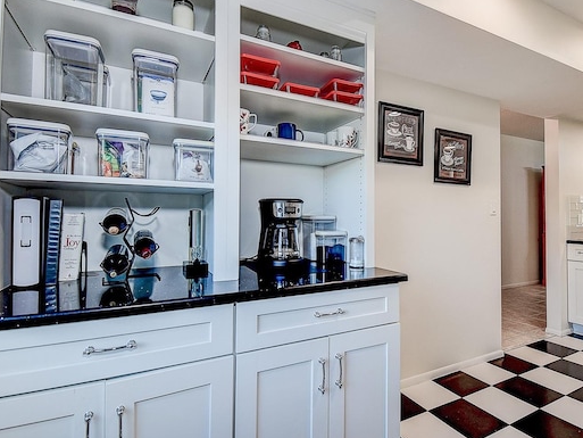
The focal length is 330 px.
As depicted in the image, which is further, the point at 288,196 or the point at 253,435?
the point at 288,196

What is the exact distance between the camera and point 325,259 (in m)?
1.67

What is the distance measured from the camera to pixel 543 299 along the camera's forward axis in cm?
425

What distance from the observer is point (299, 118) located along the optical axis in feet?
5.66

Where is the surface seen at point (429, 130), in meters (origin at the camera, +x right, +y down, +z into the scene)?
(0.98, -0.63, 2.27)

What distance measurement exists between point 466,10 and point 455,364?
7.52 feet

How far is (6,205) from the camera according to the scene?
1.18 metres

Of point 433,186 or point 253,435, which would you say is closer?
point 253,435

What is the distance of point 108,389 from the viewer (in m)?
0.94

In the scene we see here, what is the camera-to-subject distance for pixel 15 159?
1.12m

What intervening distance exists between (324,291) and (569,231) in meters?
3.22

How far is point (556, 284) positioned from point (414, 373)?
6.49ft

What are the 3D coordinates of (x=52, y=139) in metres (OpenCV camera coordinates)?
(-0.80, -0.27, 1.15)

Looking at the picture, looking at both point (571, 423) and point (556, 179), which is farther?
point (556, 179)

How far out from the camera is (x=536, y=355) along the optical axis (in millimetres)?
2591

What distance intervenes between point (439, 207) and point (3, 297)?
92.4 inches

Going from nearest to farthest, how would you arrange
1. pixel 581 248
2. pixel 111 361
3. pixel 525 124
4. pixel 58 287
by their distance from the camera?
pixel 111 361 < pixel 58 287 < pixel 581 248 < pixel 525 124

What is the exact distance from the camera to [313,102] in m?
1.46

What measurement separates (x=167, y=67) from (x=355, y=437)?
1625mm

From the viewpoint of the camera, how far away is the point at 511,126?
4.31 metres

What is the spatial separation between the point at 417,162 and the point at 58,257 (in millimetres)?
2029

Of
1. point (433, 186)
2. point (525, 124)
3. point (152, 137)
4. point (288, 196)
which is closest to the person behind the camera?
point (152, 137)

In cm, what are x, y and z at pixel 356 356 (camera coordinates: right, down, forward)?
(26, 54, 129)
